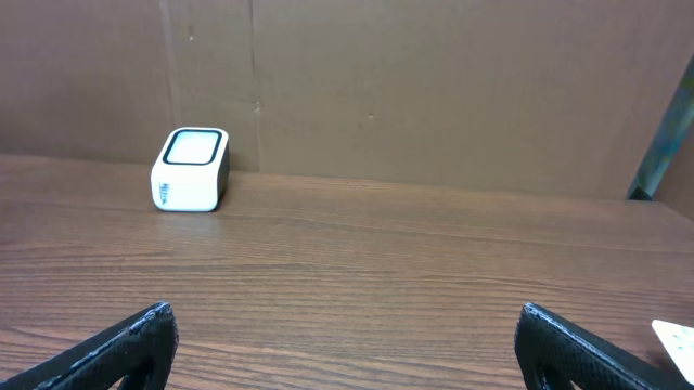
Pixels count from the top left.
The fingertips would draw level with the white packet at (675, 336) after a forward move of 15.0cm.
The side offset from the fingertips to the white packet at (675, 336) works out to 28.0cm to the right.
The up/down move of the end effector in its own frame that lines it up with the white packet at (675, 336) is 16.3cm down.
